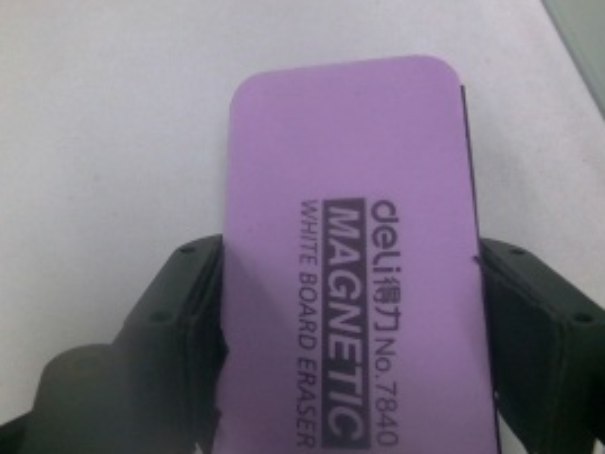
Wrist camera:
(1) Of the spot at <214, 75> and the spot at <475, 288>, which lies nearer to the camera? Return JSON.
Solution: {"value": "spot at <475, 288>"}
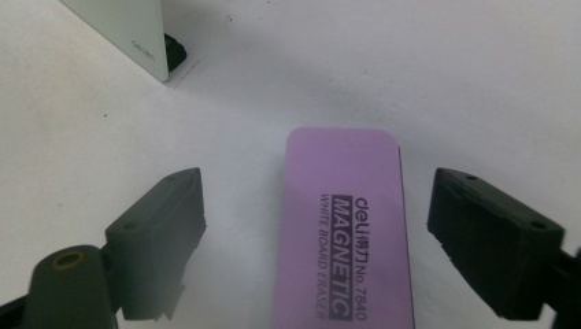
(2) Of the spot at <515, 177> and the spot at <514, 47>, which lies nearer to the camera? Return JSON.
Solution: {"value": "spot at <515, 177>"}
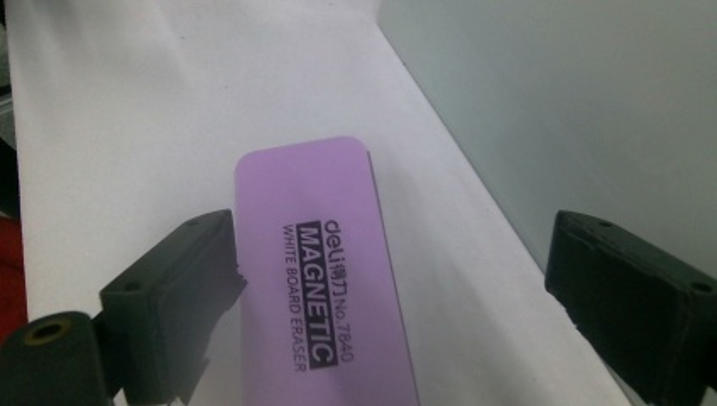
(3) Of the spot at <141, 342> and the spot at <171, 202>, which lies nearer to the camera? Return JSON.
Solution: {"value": "spot at <141, 342>"}
